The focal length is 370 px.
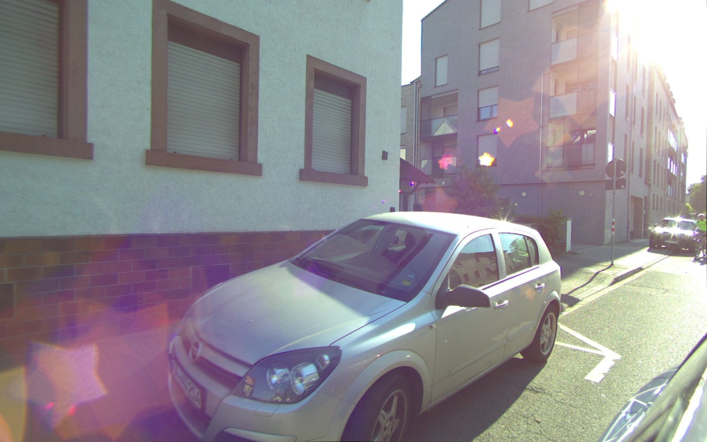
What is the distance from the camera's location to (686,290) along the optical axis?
25.1 ft

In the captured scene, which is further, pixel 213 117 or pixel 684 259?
pixel 684 259

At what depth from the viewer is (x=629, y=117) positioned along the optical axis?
2218cm

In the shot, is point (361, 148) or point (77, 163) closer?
point (77, 163)

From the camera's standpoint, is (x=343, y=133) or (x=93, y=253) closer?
(x=93, y=253)

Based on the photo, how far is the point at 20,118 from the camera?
3.46 metres

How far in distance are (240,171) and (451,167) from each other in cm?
2219

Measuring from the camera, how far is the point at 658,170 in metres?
32.5

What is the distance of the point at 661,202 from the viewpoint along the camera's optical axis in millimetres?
34359

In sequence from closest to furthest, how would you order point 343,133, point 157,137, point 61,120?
point 61,120 < point 157,137 < point 343,133

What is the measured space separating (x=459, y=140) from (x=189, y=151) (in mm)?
22586

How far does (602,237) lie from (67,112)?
73.1ft

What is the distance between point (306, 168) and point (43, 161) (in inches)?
121

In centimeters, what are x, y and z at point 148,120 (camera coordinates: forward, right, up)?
(411, -225, 105)

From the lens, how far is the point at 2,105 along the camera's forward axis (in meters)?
3.38

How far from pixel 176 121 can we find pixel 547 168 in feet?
69.4

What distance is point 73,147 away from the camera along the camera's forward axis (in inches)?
141

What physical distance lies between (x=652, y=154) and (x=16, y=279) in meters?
39.3

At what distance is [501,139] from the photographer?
890 inches

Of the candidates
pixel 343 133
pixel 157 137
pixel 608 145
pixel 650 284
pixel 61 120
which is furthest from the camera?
pixel 608 145

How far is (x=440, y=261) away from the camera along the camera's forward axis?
445 centimetres

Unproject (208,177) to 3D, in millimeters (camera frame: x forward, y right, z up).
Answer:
(4599, -1767, 478)

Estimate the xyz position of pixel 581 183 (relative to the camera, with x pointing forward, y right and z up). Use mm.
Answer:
(19681, 12561, 1694)
